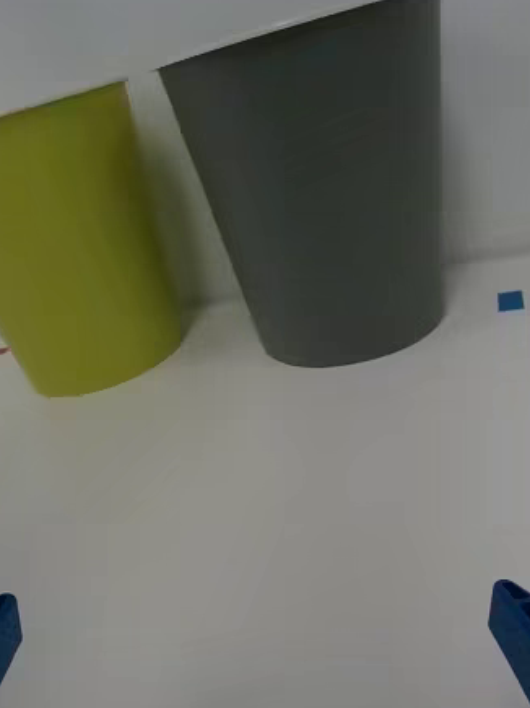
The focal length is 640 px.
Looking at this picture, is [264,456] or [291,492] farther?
[264,456]

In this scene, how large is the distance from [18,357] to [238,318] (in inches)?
8.36

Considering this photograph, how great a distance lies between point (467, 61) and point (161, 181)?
0.295 m

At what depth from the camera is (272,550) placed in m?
0.327

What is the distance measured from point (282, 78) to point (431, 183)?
0.446ft

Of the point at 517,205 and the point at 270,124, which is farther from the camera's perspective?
the point at 517,205

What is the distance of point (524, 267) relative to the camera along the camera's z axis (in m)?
0.587

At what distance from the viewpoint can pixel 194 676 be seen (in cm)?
26.5

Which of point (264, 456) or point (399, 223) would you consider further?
point (399, 223)

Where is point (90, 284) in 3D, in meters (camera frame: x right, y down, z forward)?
(-0.144, -0.056, 0.530)

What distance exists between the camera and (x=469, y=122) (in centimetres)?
57.5

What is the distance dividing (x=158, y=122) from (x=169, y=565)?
44.0 centimetres

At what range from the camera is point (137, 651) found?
0.936 ft

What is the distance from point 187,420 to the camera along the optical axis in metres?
0.480

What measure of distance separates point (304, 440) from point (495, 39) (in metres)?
0.370

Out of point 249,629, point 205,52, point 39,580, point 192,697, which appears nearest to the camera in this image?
point 192,697

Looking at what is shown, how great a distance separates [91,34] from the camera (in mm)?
593

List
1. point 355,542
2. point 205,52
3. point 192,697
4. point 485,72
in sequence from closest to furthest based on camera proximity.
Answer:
point 192,697 < point 355,542 < point 205,52 < point 485,72

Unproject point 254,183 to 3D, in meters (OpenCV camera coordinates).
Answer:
(-0.007, -0.113, 0.442)

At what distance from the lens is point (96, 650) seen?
0.291 m

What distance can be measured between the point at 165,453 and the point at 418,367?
0.193 meters

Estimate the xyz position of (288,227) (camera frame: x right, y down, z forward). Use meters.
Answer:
(0.016, -0.086, 0.451)

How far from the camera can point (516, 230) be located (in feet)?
2.001
